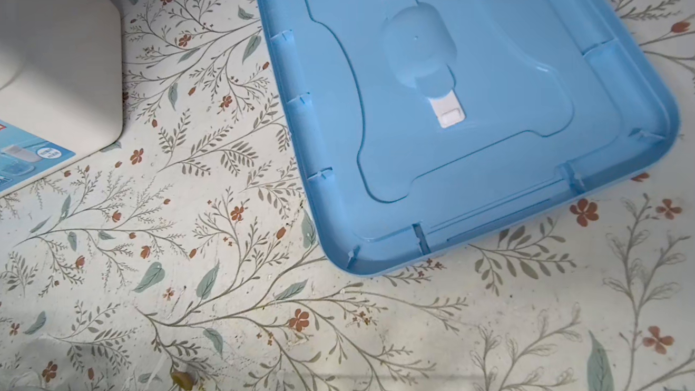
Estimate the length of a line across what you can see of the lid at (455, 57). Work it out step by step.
Real size ≈ 25.1 cm
Endpoints: (287, 121), (605, 1)
Size in the image = √((605 - 287)² + (121 - 1)²) = 340 px
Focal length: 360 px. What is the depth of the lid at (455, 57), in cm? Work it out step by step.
Distance = focal length × real size / size in the image = 360 × 25.1 / 340 = 26.6 cm
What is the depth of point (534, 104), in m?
0.255
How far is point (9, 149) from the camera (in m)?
0.331
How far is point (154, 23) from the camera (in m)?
0.412
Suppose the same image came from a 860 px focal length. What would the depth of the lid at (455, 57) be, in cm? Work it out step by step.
Distance = focal length × real size / size in the image = 860 × 25.1 / 340 = 63.5 cm
